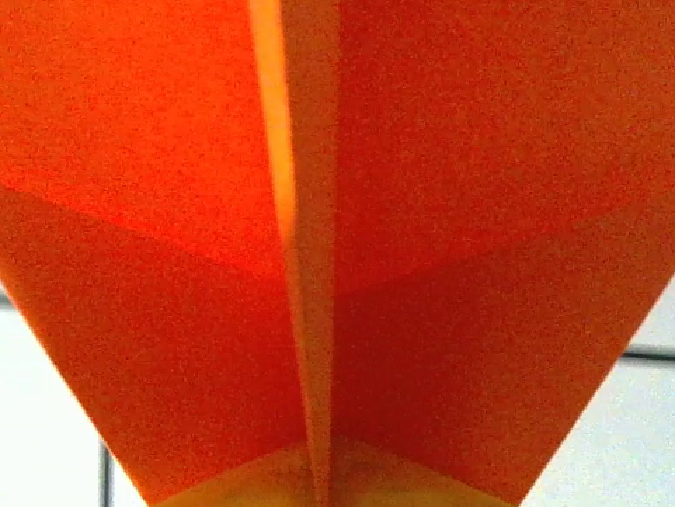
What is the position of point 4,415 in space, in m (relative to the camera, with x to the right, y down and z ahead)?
(-0.113, 0.055, 0.181)

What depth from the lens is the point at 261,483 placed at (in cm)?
7.2

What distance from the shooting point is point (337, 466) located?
77mm

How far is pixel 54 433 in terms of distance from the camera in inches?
7.04

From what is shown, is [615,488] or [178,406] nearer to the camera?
[178,406]

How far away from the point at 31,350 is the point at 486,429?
15.7 centimetres

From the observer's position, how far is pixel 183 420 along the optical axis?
75 millimetres

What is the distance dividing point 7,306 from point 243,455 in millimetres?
139

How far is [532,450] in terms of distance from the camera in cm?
8.6

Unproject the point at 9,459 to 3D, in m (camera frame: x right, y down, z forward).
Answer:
(-0.112, 0.071, 0.182)

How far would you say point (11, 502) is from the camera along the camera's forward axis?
0.598 feet

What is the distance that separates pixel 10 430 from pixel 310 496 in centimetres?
15.8

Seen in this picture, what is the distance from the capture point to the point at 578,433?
6.28 inches

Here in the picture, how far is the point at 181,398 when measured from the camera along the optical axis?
7.3 cm

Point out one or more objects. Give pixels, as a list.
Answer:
- bright orange paper plane (452, 204)
